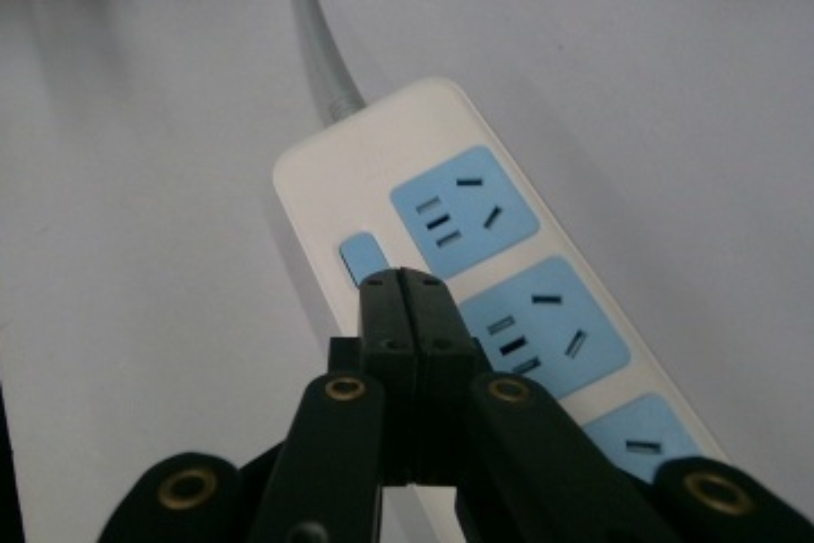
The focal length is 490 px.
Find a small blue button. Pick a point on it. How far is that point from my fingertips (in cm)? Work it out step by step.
Where the fingertips would meet: at (386, 299), depth ≈ 11.2 cm
Small blue button: at (360, 256), depth ≈ 15.0 cm
Ahead = object depth − fingertip depth = 15.0 − 11.2 = 3.8 cm
Right of the fingertips ≈ -0.5 cm
Down from the fingertips ≈ -1.1 cm
Straight-line distance = √(ahead² + right² + down²) = √(3.8² + (-0.5)² + (-1.1)²) = 4.0 cm
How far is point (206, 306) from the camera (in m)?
0.19
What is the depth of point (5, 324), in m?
0.20
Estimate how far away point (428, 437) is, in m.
0.07
